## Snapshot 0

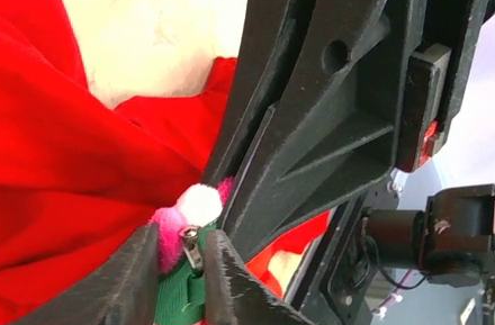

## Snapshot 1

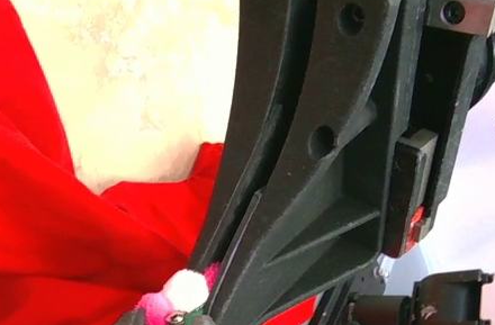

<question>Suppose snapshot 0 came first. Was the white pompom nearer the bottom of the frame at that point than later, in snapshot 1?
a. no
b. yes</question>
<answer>a</answer>
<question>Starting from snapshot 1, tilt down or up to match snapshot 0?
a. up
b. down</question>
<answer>b</answer>
